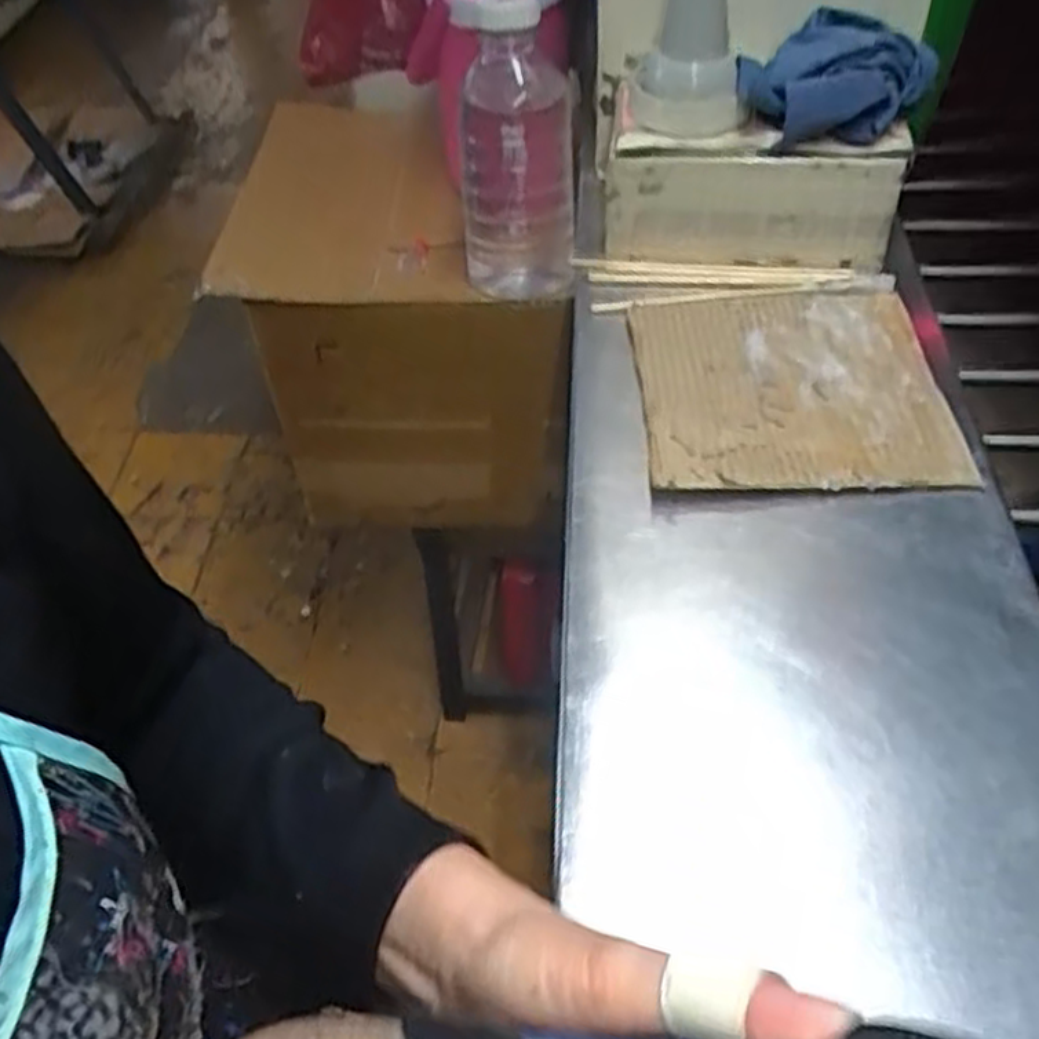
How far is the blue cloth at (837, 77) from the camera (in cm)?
62.8
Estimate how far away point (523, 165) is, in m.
0.744
